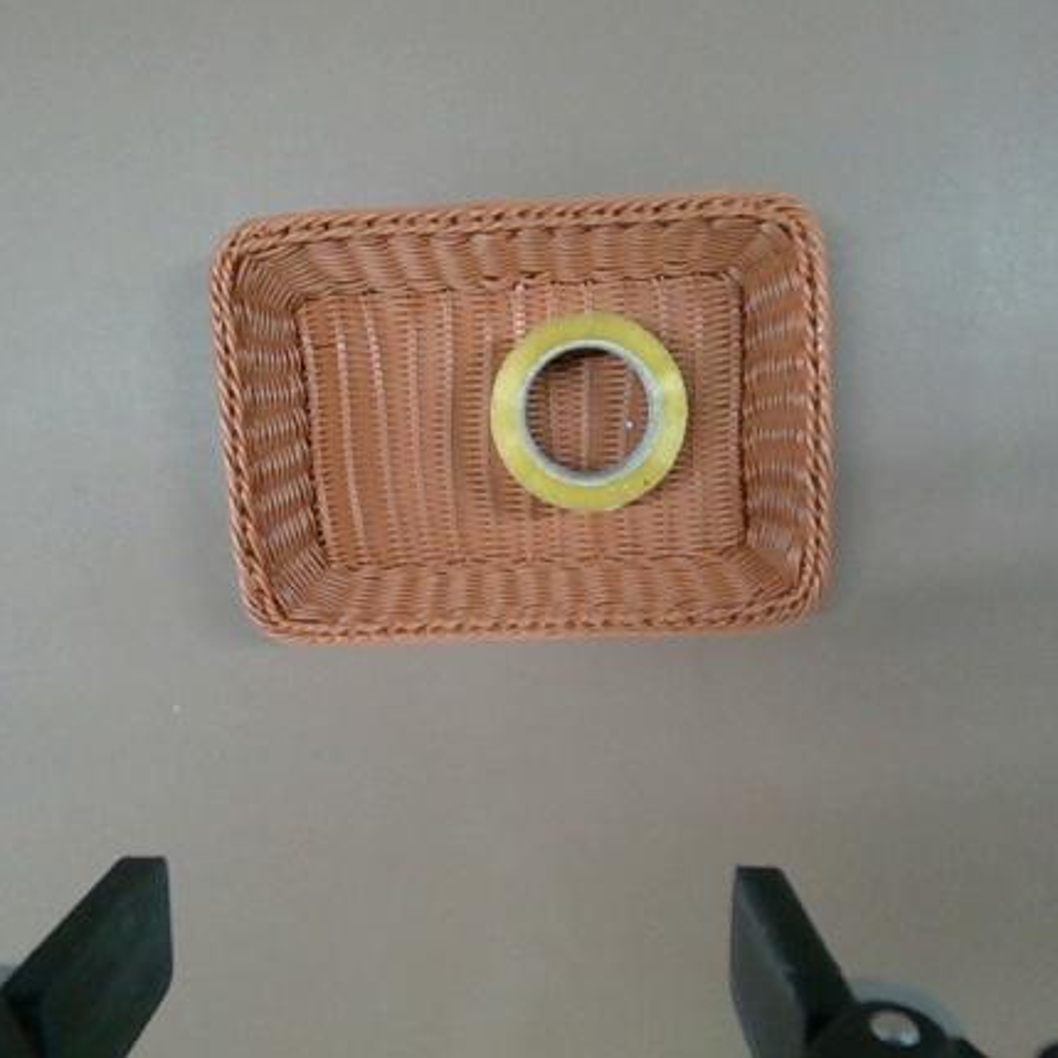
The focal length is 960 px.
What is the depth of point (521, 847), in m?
0.652
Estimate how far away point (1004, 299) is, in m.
0.583
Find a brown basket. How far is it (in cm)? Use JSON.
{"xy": [366, 324], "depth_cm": 59.5}
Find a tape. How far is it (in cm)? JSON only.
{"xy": [585, 331], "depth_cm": 54.6}
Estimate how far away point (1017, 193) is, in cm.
57.3
